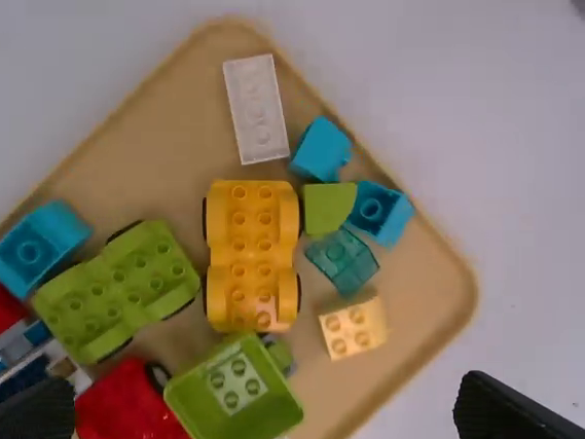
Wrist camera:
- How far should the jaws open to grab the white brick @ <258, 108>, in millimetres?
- 33 millimetres
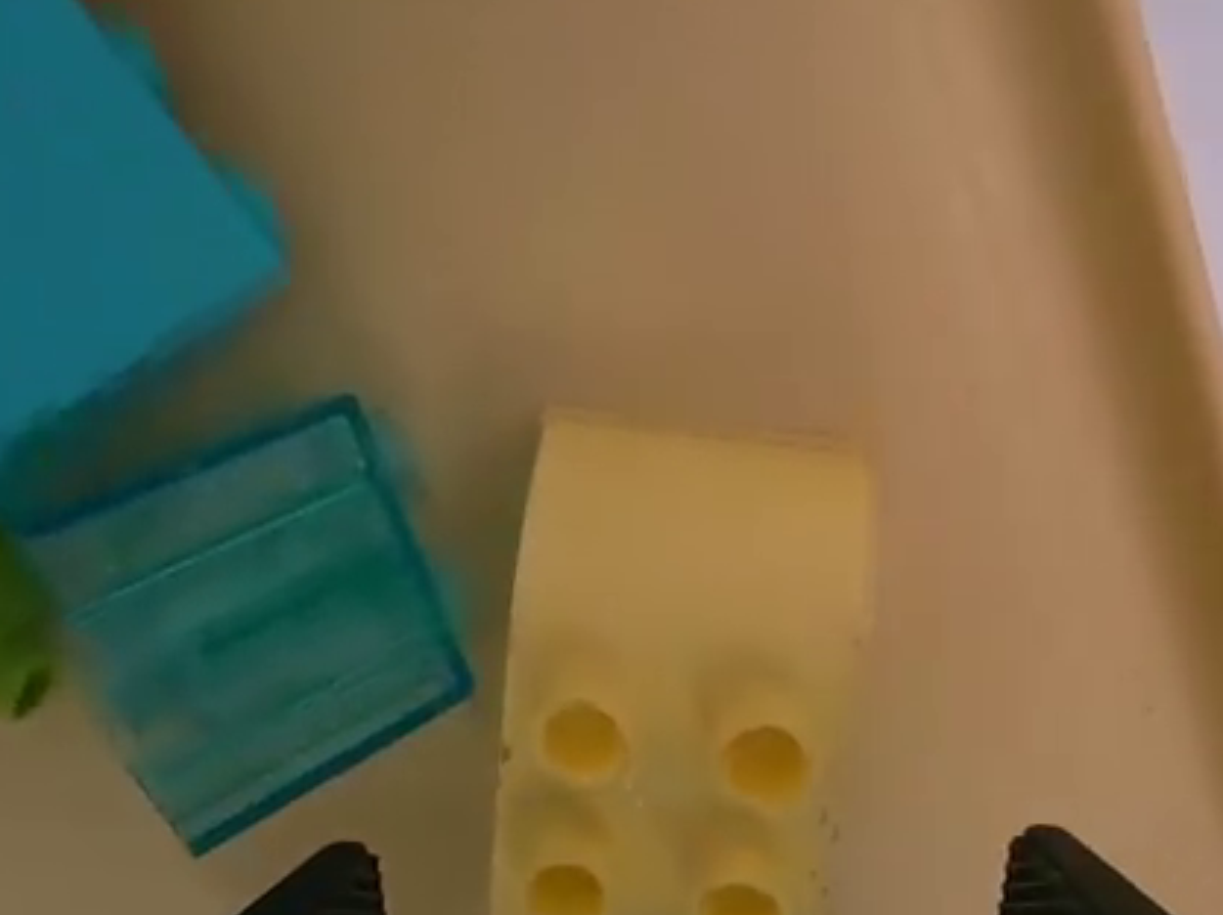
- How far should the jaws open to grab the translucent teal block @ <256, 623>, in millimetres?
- 32 millimetres
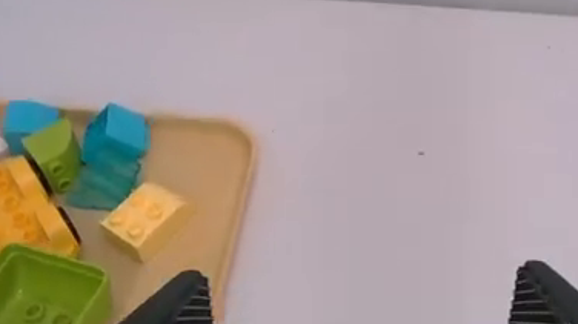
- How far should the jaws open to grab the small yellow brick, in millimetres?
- 43 millimetres
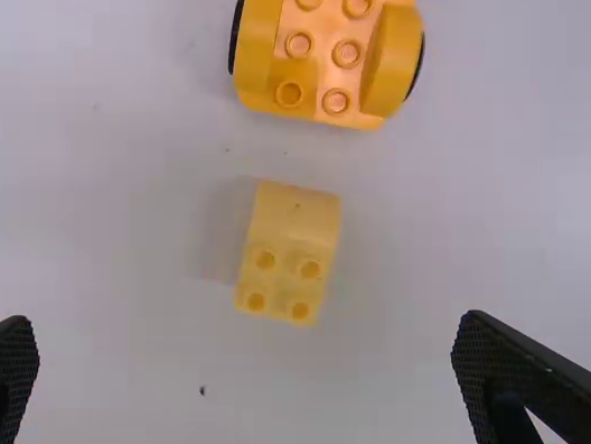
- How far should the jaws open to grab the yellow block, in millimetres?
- 30 millimetres
